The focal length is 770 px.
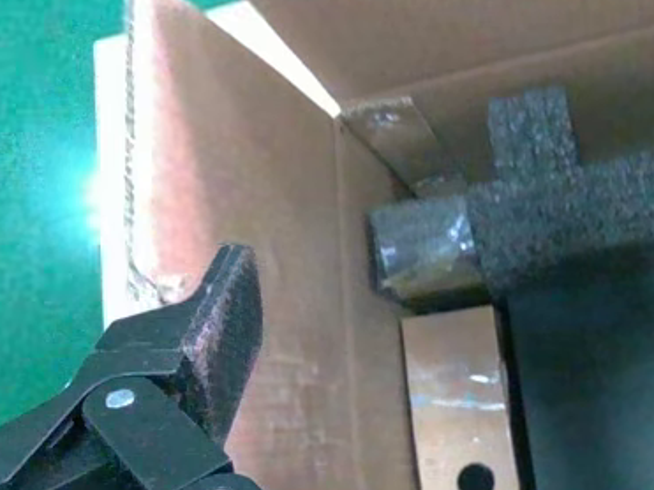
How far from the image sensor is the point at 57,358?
0.45 m

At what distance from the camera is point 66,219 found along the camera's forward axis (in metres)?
0.46

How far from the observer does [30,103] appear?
1.577 ft

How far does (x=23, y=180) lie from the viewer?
0.47 meters

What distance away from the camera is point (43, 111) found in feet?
1.56

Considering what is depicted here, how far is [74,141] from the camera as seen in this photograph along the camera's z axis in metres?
0.47

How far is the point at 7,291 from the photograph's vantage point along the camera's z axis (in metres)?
0.47

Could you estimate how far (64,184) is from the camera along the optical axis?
0.47m

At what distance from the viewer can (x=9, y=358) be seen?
0.46 m
